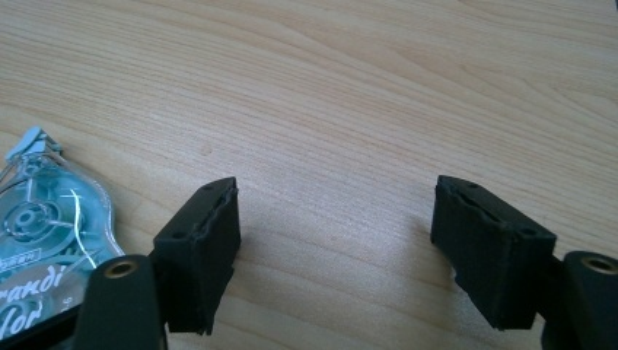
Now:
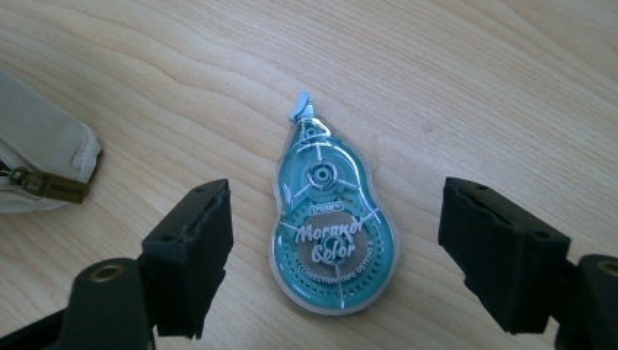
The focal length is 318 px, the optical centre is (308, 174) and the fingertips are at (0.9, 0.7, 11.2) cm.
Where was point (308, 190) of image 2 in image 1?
[1, 243]
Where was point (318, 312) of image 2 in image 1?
out of view
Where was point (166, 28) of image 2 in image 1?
out of view
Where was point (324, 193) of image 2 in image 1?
[28, 243]
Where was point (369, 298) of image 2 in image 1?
out of view
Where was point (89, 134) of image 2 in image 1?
out of view
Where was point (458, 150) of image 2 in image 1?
[241, 168]
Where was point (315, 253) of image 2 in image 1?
out of view
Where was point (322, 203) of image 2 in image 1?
[11, 256]
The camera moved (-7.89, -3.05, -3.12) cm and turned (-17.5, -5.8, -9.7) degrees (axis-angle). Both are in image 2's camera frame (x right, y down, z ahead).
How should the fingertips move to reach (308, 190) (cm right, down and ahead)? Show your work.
In image 1: (1, 243)
Lens distortion: small
With the camera's turn undone = (1, 243) rotated by (17.5, 5.8, 9.7) degrees = (58, 98)
Disparity in x = 58 - 308 = -250 px
Pixels from centre = 58 - 308 = -250 px
Depth = (focal length · move right - pixels from centre · move ahead) / disparity = (318 · (-7.89) - (-250) · (-3.12)) / (-250) = (-2509.02 - 780) / (-250) = -3289.02 / (-250) = 13.2 cm
Right of the camera = (x - centre x) · depth / focal length = (308 - 308) · 13.2 / 318 = 0.0 cm
Down from the camera = (y - centre y) · depth / focal length = (190 - 174) · 13.2 / 318 = 0.7 cm
From the fingertips = (right, down, depth) - fingertips = (0.0, 0.7, 13.2) - (0.9, 0.7, 11.2) = (-0.9, 0.0, 2.0) cm
Is that point where the fingertips would close? no
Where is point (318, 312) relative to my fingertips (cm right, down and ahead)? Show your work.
In image 1: out of view, so can't triangulate
Depth ≈ 12.2 cm
Right of the camera = (x - centre x) · depth / focal length = (318 - 308) · 12.2 / 318 = 0.4 cm
Down from the camera = (y - centre y) · depth / focal length = (312 - 174) · 12.2 / 318 = 5.3 cm
From the fingertips = (right, down, depth) - fingertips = (0.4, 5.3, 12.2) - (0.9, 0.7, 11.2) = (-0.5, 4.6, 1.0) cm
Is that point where the fingertips would close? no
